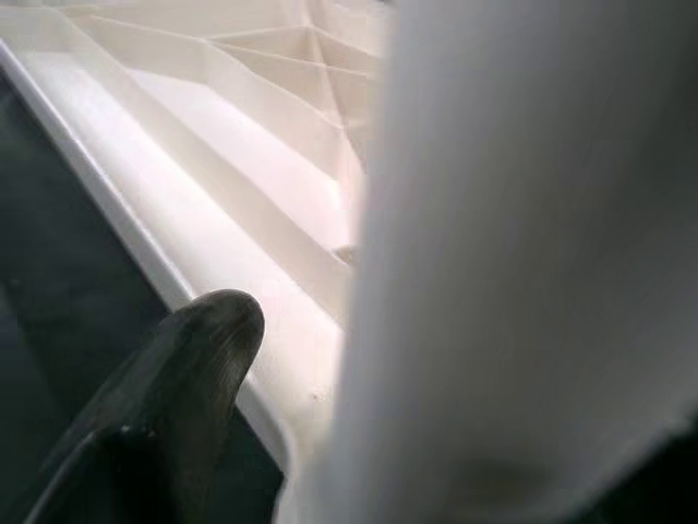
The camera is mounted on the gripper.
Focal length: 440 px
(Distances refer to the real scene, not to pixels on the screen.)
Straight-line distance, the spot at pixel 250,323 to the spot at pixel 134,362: three centimetres.
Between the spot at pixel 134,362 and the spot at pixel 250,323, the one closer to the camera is the spot at pixel 134,362.
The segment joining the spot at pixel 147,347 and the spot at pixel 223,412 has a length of two centimetres.
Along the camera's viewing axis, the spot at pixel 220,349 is eight centimetres out.
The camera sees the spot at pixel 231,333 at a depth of eight centimetres.
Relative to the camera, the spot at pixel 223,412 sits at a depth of eight centimetres.
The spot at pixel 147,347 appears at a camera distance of seven centimetres.
